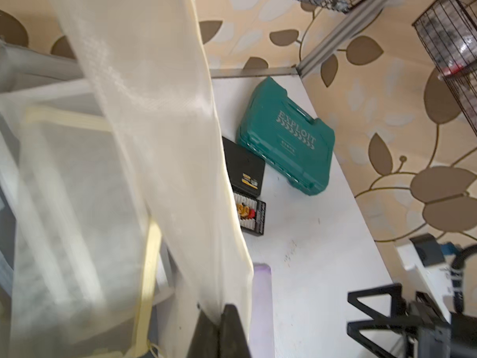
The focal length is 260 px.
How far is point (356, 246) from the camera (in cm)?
65.9
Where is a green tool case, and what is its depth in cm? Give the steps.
Location: (292, 139)
Endpoints: (248, 106), (329, 168)
Size in pixels = √((329 − 248)² + (168 − 106)²) = 102 px
Actual size ≈ 23.8 cm
Depth = focal length × actual size ÷ size in pixels = 260 × 23.8 ÷ 102 = 60.7 cm
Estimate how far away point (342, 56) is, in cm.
74.1
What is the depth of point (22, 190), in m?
0.209
